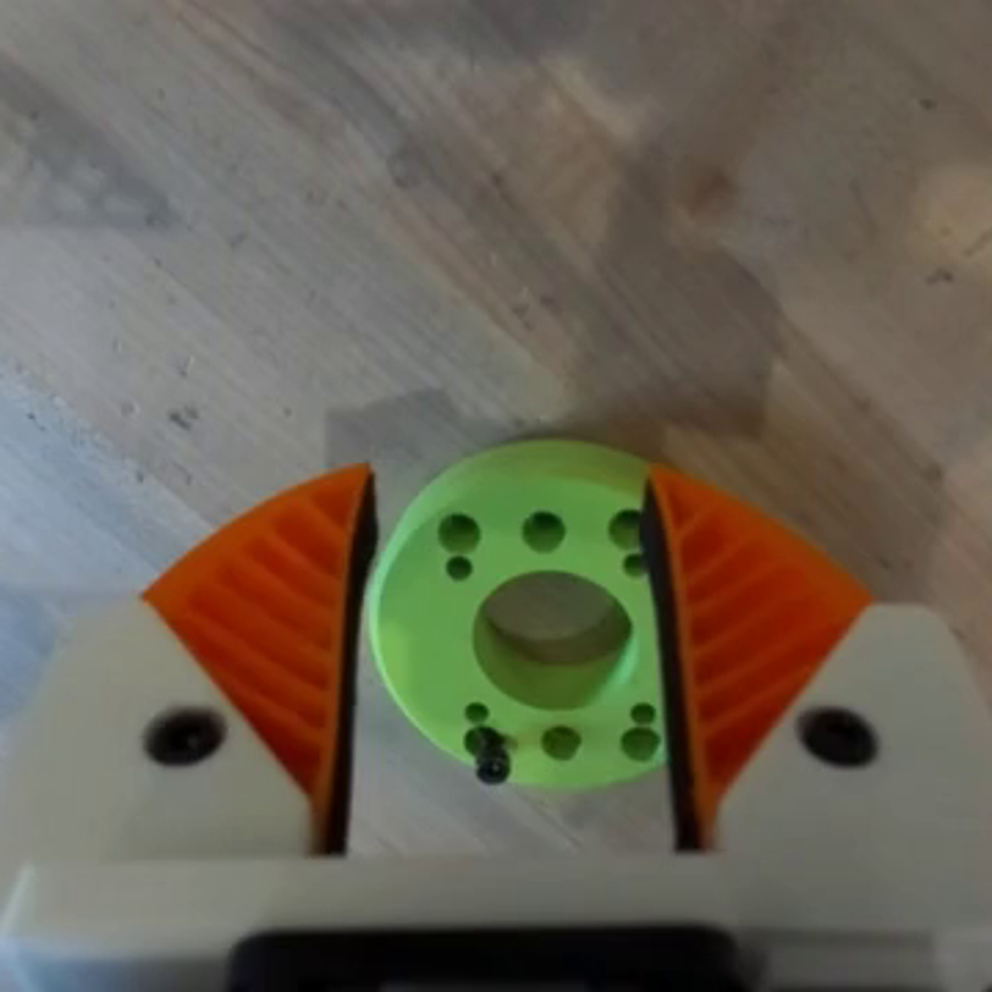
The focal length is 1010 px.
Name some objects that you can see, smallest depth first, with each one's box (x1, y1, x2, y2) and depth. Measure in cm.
1. black screw: [799, 708, 879, 769], 11.4 cm
2. black screw: [143, 708, 226, 766], 11.4 cm
3. black screw: [468, 727, 510, 785], 24.6 cm

